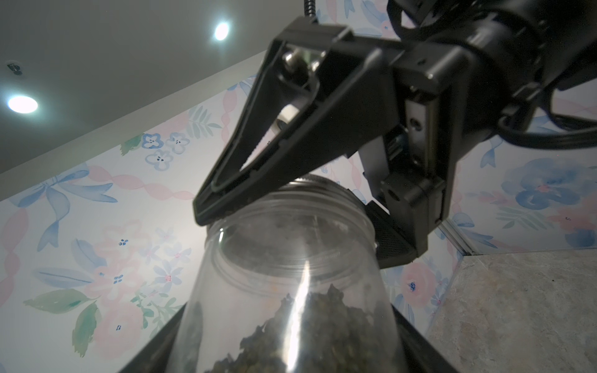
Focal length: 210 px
| camera range to the surface at <183, 119> | 61.3 centimetres. |
| viewer distance to the surface at <501, 190> | 58.4 centimetres. |
| estimated depth of the surface at <101, 298> | 43.8 centimetres. |
| 3D dist the surface at <101, 298> to the surface at <501, 190> | 102.3 centimetres. |
| spatial distance the surface at <460, 52> to the surface at <183, 119> | 68.6 centimetres. |
| line length the surface at <537, 203> to the surface at <459, 352> | 41.1 centimetres. |
| distance from camera to the surface at <459, 352> | 50.0 centimetres. |
